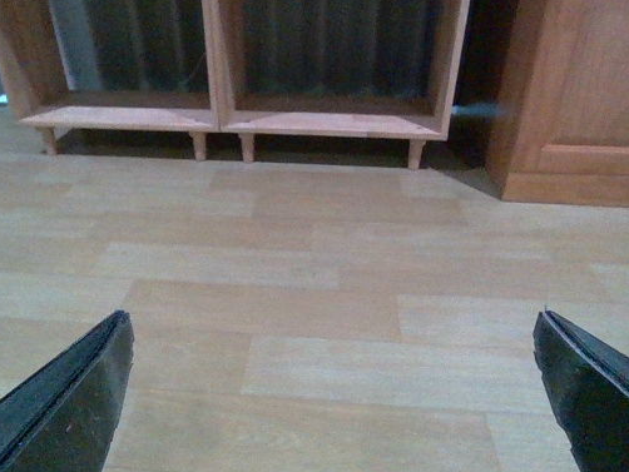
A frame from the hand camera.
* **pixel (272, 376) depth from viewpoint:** 75.4 cm
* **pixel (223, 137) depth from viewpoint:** 146.0 cm
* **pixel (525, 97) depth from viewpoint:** 109.8 cm
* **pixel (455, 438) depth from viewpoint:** 67.7 cm
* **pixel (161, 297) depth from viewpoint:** 88.9 cm
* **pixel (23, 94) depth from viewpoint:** 133.9 cm
